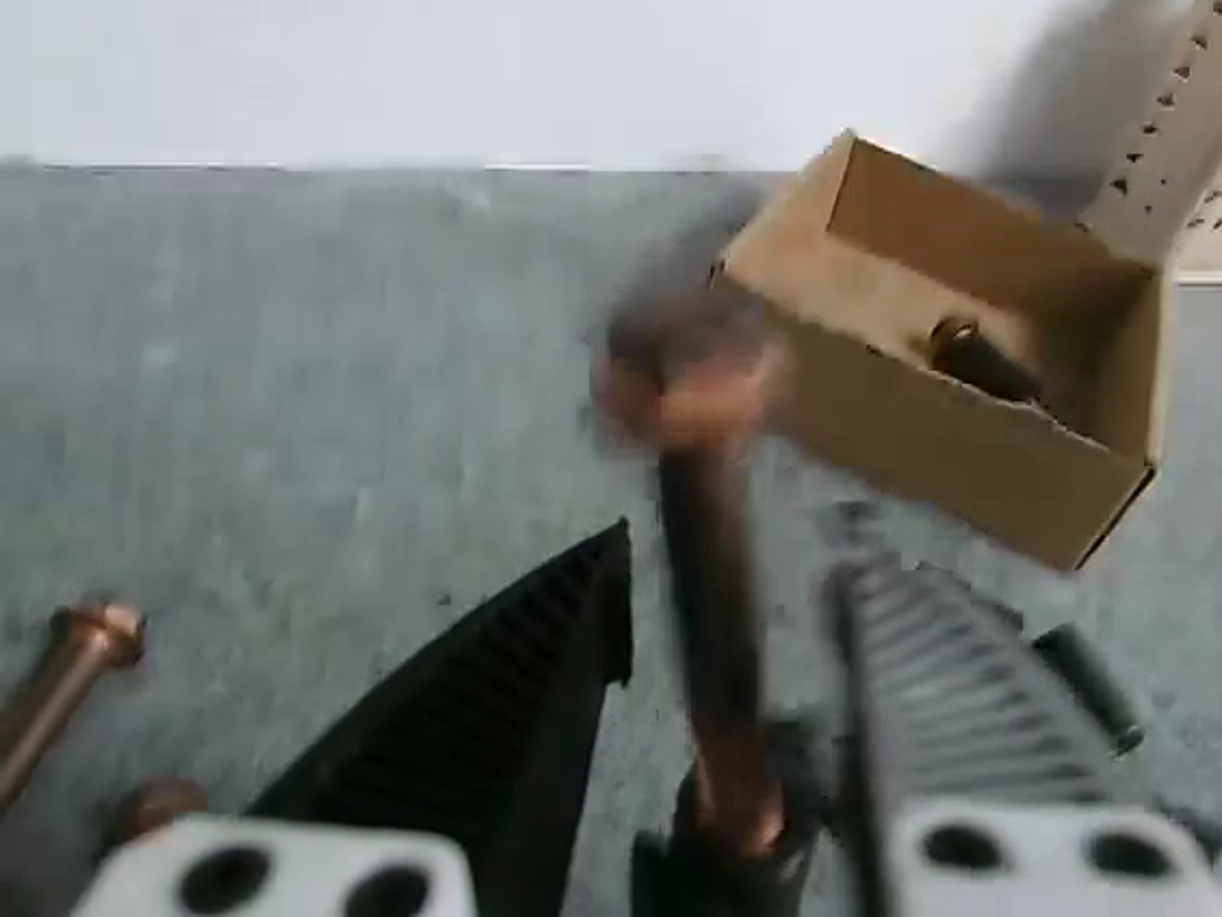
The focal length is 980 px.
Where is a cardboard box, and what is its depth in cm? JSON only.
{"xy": [874, 246], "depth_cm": 45.7}
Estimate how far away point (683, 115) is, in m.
0.459
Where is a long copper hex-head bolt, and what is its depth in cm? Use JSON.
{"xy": [98, 636], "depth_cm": 21.6}
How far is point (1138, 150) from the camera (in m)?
0.515
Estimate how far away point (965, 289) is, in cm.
45.0
